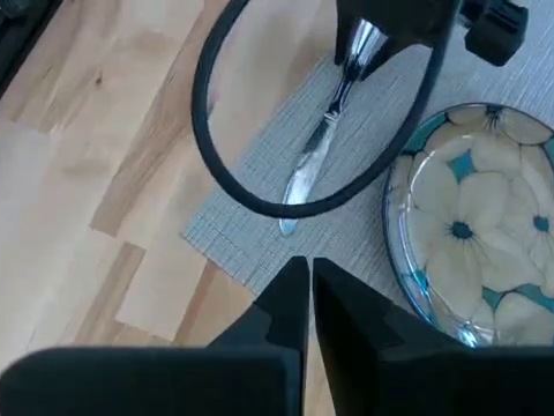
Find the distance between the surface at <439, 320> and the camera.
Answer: about 290 millimetres
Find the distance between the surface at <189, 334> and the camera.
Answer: about 266 millimetres
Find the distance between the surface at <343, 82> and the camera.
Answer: about 329 millimetres
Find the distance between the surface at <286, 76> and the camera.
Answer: about 320 millimetres
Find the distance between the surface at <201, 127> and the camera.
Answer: about 294 millimetres
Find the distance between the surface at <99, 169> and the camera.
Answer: about 275 millimetres
